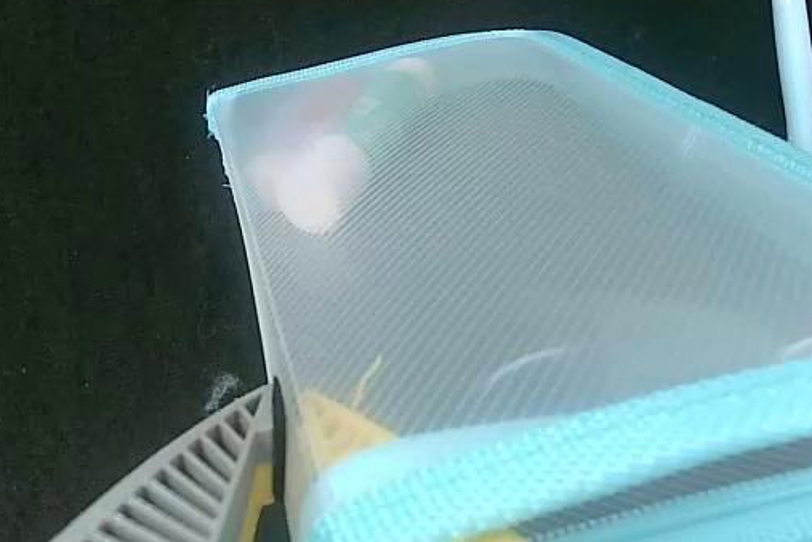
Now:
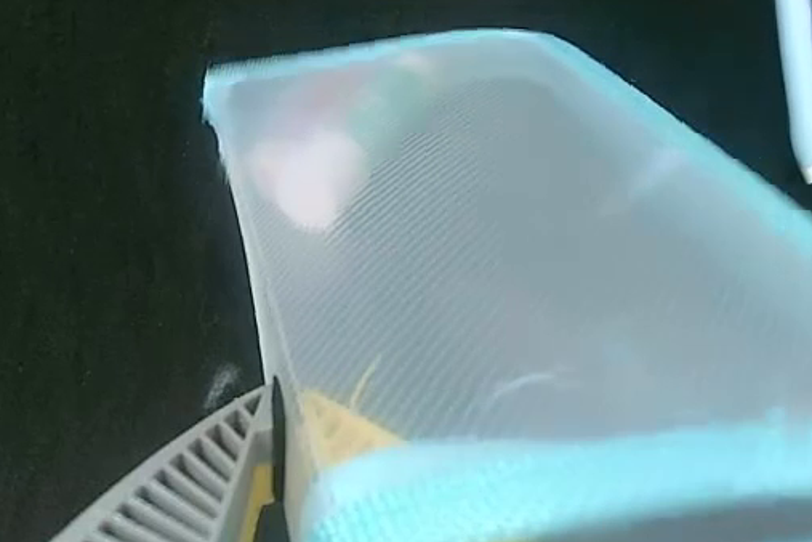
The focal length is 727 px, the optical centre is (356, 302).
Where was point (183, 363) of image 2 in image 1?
[182, 375]
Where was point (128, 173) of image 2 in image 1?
[129, 188]
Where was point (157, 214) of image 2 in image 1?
[157, 228]
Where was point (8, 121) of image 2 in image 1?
[11, 137]
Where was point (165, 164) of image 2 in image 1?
[165, 179]
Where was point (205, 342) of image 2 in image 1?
[204, 354]
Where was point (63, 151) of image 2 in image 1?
[64, 166]
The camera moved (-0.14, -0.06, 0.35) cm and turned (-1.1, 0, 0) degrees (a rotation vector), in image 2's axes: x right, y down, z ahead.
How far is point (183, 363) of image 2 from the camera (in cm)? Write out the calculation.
In image 1: (182, 375)
Lens distortion: small
Corrected for the turn = (182, 375) rotated by (1.1, 0, 0) degrees = (182, 361)
Parallax in y = 361 - 363 = -2 px, too small to triangulate
Depth ≈ 26.0 cm
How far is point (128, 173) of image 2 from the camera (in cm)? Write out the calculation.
In image 1: (129, 188)
Lens distortion: small
Corrected for the turn = (129, 188) rotated by (1.1, 0, 0) degrees = (128, 174)
Parallax in y = 174 - 173 = 1 px, too small to triangulate
Depth ≈ 26.1 cm
